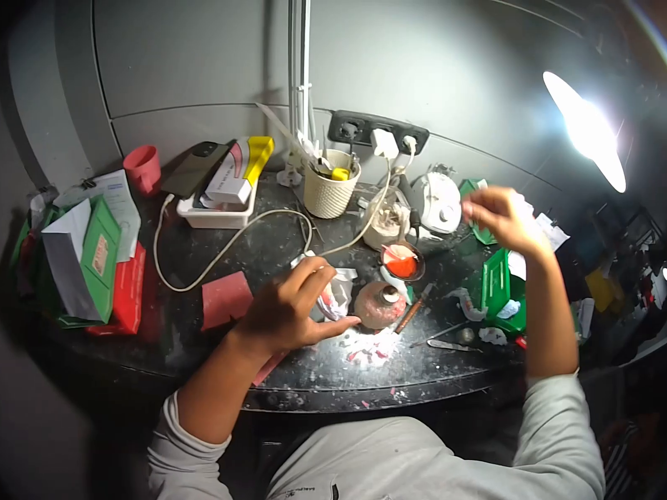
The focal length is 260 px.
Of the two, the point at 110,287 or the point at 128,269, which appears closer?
the point at 110,287

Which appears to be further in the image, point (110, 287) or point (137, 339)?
point (137, 339)

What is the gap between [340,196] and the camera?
0.474m

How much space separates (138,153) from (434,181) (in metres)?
0.652

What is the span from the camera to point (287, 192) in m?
0.531

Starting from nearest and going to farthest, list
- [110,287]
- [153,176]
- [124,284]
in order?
[110,287] < [124,284] < [153,176]

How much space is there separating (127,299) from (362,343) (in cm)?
38.8

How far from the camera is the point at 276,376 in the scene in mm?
339

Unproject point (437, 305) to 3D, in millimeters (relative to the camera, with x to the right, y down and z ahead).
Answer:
(203, 106, 462)

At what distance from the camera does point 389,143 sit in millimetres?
487

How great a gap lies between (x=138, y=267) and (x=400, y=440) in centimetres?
53.1

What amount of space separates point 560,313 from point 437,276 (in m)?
0.274

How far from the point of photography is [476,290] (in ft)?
1.644

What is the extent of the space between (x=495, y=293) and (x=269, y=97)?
0.605 metres

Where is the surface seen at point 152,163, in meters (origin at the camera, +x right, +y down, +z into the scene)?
(-0.362, -0.180, 0.400)

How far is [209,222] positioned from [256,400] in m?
0.317

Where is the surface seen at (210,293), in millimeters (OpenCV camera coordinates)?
(-200, 70, 381)

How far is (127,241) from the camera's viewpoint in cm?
30.3

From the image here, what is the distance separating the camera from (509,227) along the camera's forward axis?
0.931ft

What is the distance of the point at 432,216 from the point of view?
1.770 ft

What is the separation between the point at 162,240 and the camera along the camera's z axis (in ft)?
1.606

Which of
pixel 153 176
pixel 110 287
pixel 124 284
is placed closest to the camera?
pixel 110 287

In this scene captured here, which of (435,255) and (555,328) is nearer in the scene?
(555,328)
